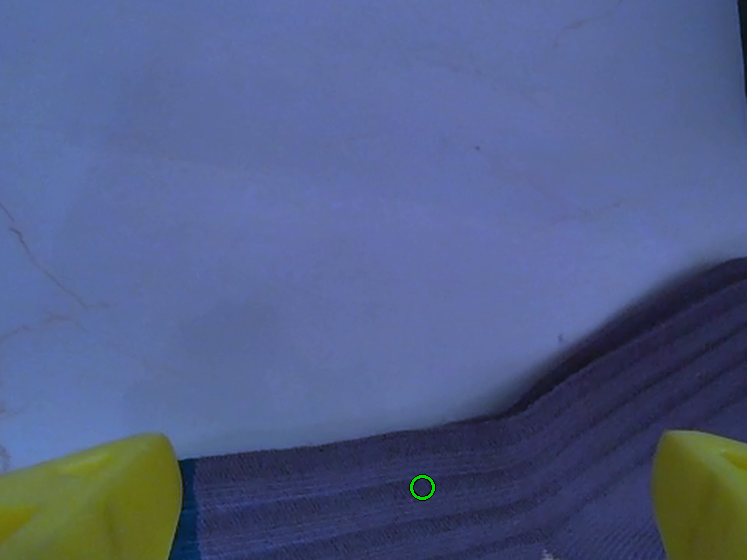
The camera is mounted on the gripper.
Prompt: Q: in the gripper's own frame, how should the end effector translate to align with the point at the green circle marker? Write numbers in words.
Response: Right by zero centimetres / down by seven centimetres

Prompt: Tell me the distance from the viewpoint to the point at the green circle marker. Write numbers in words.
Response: Eighteen centimetres

